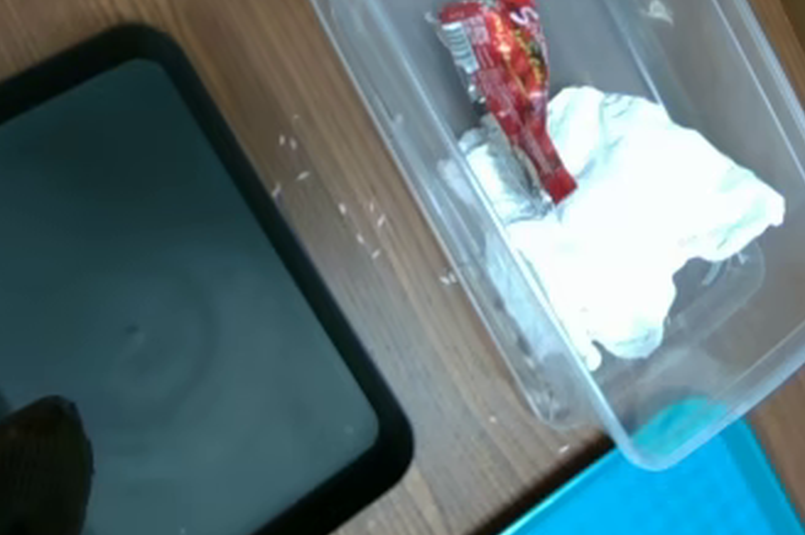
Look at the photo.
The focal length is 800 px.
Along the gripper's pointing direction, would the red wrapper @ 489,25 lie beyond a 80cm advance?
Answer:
Nope
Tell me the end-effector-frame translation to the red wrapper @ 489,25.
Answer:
Right by 0.8cm, down by 6.1cm, forward by 38.2cm
